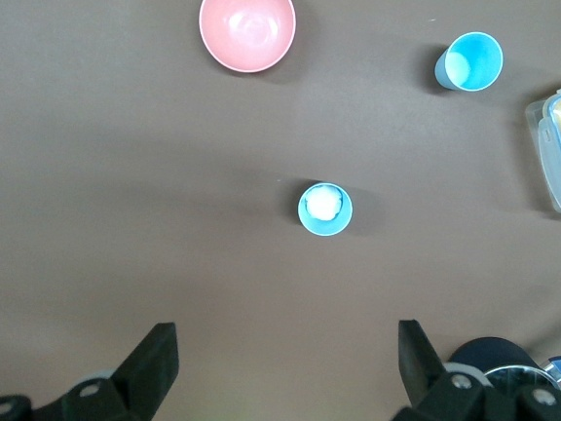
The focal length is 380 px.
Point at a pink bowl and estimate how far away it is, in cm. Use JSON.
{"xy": [246, 19], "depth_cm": 55.3}
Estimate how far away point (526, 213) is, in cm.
60.9
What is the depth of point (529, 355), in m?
0.656
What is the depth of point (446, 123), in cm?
58.4
